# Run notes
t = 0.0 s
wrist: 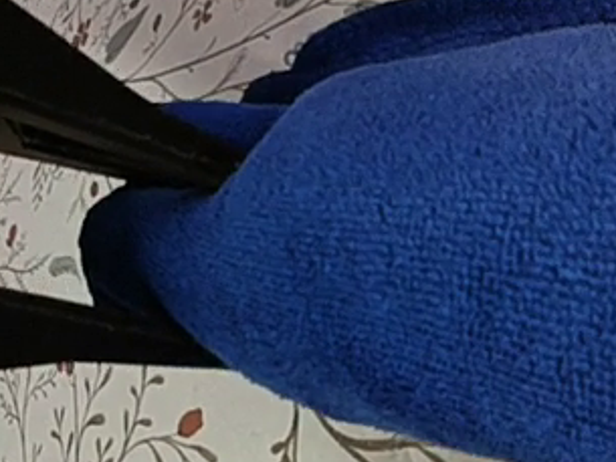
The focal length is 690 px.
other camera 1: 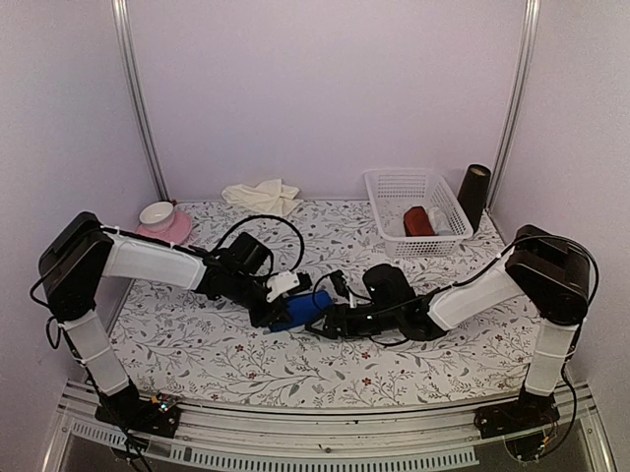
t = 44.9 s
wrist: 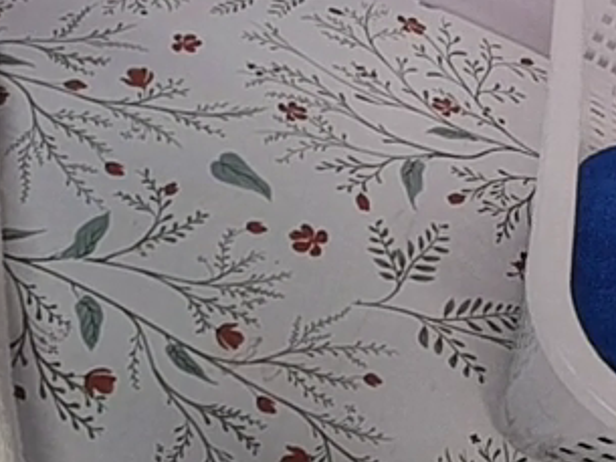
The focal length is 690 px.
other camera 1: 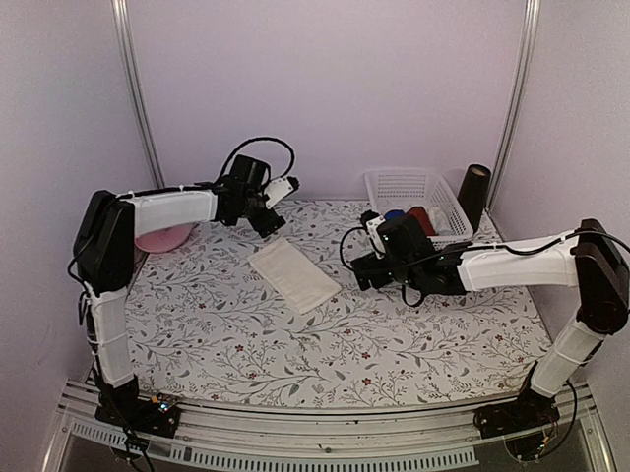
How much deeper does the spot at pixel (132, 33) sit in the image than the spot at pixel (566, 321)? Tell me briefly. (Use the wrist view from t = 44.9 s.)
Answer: The spot at pixel (132, 33) is 19.3cm farther back.
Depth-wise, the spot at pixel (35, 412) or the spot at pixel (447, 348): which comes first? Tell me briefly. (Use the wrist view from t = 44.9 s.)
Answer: The spot at pixel (35, 412) is closer to the camera.
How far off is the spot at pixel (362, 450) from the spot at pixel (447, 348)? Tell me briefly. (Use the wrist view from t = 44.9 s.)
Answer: It comes to 6.2cm.
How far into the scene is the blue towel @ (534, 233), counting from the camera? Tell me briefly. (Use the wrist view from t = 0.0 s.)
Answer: The camera is 6.7cm from the blue towel @ (534, 233).
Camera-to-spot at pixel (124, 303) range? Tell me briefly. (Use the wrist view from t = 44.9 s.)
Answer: I'd say 26.1cm.
